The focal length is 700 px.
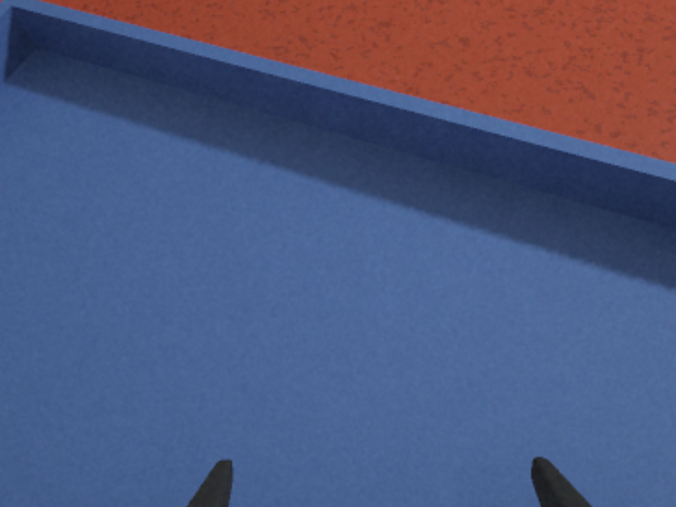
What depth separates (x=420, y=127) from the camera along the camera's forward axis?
0.190 metres

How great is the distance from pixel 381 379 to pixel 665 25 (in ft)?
0.494

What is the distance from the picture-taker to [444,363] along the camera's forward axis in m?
0.166

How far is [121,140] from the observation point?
215 mm

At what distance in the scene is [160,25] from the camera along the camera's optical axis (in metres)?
0.247

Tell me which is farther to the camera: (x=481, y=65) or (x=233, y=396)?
(x=481, y=65)

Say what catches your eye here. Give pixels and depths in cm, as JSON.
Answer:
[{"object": "tray", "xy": [301, 337], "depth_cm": 17.3}]

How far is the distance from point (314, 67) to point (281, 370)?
10.7 centimetres

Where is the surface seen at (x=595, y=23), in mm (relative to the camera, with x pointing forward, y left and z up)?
(227, -83, 74)

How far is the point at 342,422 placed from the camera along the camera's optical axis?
16.1 cm

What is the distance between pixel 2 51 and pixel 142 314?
0.372 feet

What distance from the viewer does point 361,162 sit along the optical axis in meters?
0.201

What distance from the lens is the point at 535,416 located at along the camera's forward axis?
15.7 cm

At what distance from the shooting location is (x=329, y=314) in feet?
0.577

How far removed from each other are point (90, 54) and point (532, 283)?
16.0 cm

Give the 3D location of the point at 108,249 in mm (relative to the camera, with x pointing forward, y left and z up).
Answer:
(193, 63, 1)
